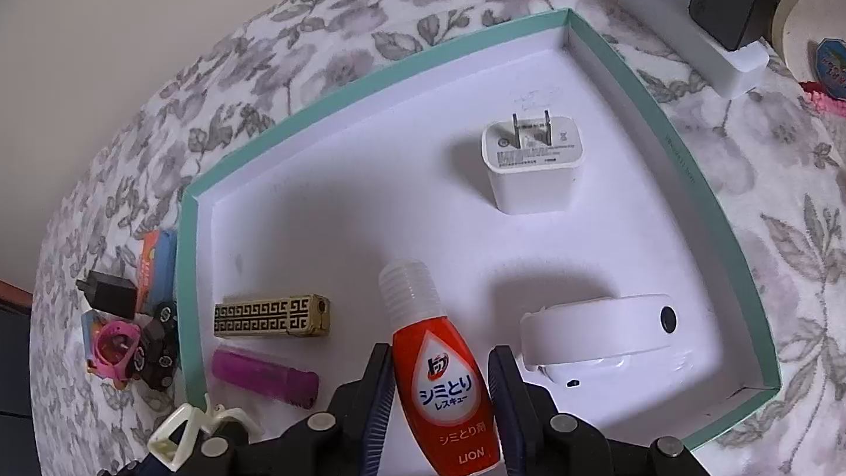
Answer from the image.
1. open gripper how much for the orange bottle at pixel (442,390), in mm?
25 mm
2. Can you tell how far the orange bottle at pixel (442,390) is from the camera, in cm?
10.2 cm
